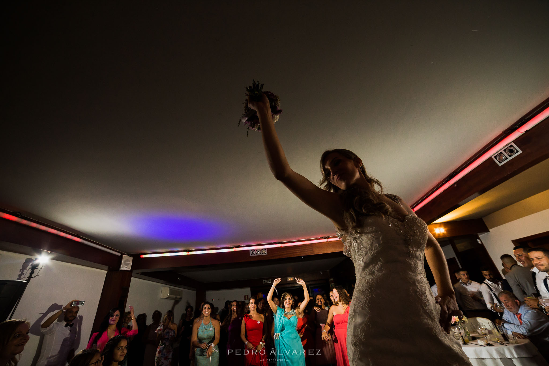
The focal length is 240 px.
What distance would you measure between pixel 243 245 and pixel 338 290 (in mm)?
2480

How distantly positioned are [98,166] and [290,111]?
2.38 meters

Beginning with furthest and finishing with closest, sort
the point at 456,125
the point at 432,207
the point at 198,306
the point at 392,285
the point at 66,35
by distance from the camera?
the point at 198,306, the point at 432,207, the point at 456,125, the point at 66,35, the point at 392,285

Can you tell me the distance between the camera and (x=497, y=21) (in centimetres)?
176

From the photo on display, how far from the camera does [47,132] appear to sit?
2.32 metres

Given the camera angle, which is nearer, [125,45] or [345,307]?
[125,45]

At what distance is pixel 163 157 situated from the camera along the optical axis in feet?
9.22

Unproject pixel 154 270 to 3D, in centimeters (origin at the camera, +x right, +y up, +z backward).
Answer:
(-314, -228, -619)

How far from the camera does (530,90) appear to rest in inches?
93.7

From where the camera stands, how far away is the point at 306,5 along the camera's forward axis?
1.58 meters

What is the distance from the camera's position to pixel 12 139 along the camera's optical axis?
2359 millimetres

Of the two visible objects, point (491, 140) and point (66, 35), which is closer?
point (66, 35)

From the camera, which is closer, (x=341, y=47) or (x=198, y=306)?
(x=341, y=47)

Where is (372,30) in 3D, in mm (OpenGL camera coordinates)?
(717, 1113, -1740)

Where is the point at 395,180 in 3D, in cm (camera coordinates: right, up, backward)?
(198, 4, -390)

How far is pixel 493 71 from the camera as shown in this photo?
84.5 inches

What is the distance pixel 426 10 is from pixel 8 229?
5.75m

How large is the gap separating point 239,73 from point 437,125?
2.31 metres

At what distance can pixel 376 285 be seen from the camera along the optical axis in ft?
2.54

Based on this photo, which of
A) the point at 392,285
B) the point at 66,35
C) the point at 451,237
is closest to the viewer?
the point at 392,285

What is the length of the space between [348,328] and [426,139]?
290 centimetres

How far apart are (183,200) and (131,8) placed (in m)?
2.71

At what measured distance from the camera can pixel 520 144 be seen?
2863mm
